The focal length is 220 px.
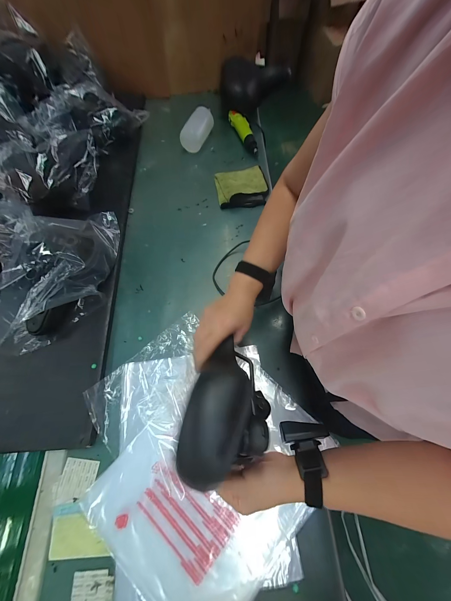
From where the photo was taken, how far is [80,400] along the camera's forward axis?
1.483ft

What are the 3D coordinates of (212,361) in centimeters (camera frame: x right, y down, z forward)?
(-1.9, 9.1, 33.2)

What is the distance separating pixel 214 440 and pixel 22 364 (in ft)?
1.629

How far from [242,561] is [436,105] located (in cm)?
61.7

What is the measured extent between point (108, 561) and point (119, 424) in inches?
8.09

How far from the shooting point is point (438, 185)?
0.144 m

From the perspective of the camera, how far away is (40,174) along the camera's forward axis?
1.858 feet

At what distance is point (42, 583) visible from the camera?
364 millimetres

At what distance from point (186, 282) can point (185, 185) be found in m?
0.364

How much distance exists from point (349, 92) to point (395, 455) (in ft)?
1.233

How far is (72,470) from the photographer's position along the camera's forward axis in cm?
42.4

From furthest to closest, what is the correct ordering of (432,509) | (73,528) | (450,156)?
(73,528), (432,509), (450,156)

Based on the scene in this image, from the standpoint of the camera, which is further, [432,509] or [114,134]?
[114,134]

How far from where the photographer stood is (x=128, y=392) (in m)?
0.477

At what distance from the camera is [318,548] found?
0.599 metres

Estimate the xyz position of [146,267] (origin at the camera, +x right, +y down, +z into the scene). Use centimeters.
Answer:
(-21.2, -8.8, 59.4)

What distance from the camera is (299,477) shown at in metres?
0.293

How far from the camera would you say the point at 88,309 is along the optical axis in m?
0.523

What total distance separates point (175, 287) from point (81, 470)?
415 millimetres

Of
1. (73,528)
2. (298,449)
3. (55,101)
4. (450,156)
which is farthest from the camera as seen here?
(55,101)

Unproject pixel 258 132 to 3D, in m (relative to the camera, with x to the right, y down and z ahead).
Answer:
(0.124, -0.626, 0.824)

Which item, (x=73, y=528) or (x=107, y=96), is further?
(x=107, y=96)
